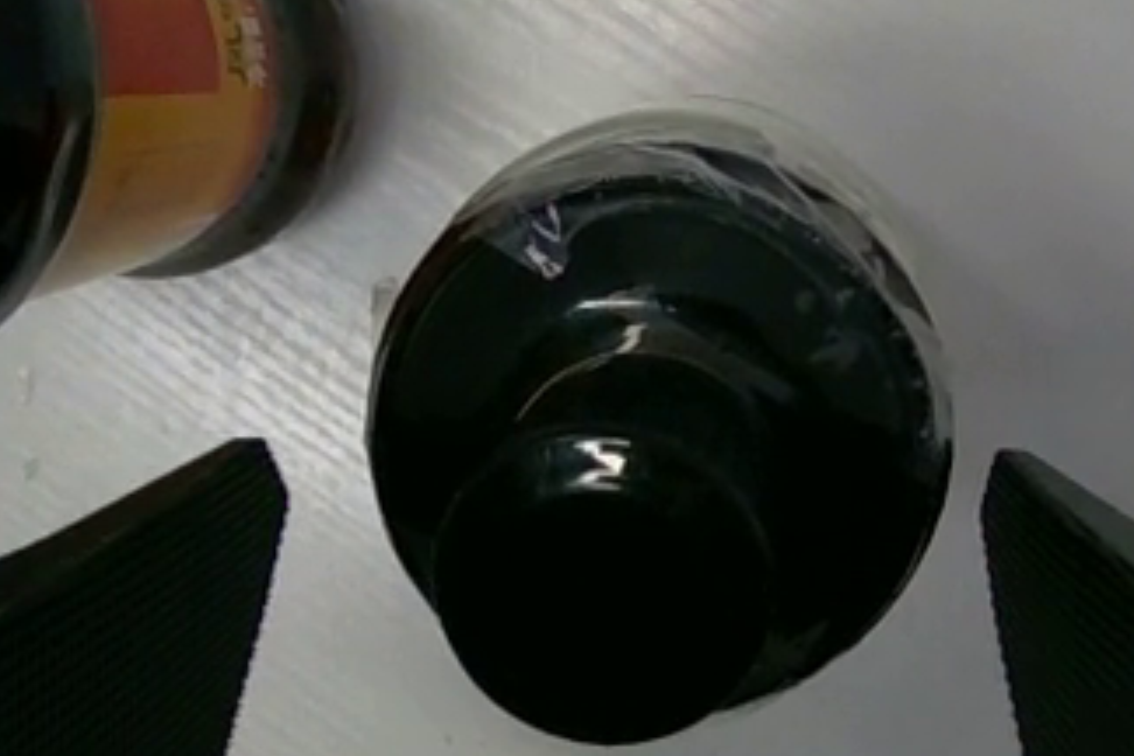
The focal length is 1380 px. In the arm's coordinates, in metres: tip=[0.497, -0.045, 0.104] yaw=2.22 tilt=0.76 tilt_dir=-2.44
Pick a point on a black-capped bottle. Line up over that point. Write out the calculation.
Black-capped bottle: at (652, 474)
Going straight down, the gripper lands at: (622, 469)
Error right in the picture ≈ 0.006 m
Error up in the picture ≈ 0.009 m
Picture right, in the arm's axes = (cos(yaw), sin(yaw)) = (cos(2.22), sin(2.22)) = (-0.605, 0.797)
Picture up, in the arm's axes = (-sin(yaw), cos(yaw)) = (-0.797, -0.605)
Move = error right × picture right + error up × picture up = 0.006 × (-0.605, 0.797) + 0.009 × (-0.797, -0.605) = (-0.011, -0.001) m
Goal = tip + move = (0.497, -0.045) + (-0.011, -0.001) = (0.486, -0.046) m
Length of the move = √((-0.011)² + (-0.001)²) = 0.011 m
Lined up before the move (within 0.02 m)? 0.011 < 0.02, so yes
